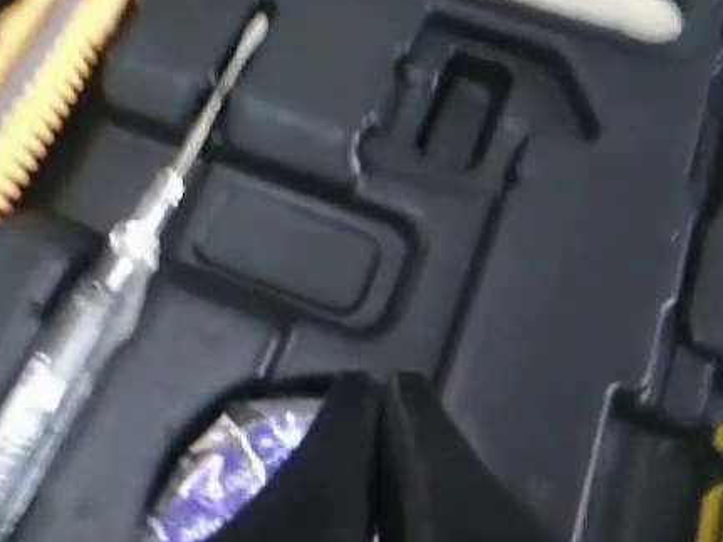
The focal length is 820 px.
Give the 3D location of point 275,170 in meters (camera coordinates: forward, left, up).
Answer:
(0.187, 0.020, 0.023)

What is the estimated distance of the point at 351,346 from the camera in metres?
0.171

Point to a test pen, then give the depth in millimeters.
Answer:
[74,343], 163 millimeters

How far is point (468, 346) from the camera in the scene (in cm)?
17.1

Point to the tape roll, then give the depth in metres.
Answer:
(217, 472), 0.157 metres

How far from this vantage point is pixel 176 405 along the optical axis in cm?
16.5

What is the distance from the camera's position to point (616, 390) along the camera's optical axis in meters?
0.174

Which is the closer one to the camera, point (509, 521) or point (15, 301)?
point (509, 521)

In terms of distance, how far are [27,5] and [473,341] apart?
13.2 centimetres

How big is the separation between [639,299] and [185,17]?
125mm

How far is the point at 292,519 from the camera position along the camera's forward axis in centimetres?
7.8

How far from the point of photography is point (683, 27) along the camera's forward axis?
211 mm

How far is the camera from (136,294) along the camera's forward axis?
0.562 ft

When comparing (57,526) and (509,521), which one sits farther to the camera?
(57,526)

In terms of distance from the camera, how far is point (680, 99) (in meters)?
0.202

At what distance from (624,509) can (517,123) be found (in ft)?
0.287

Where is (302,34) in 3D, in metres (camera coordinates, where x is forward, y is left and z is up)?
(0.199, 0.014, 0.058)

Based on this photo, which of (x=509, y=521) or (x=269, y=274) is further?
(x=269, y=274)
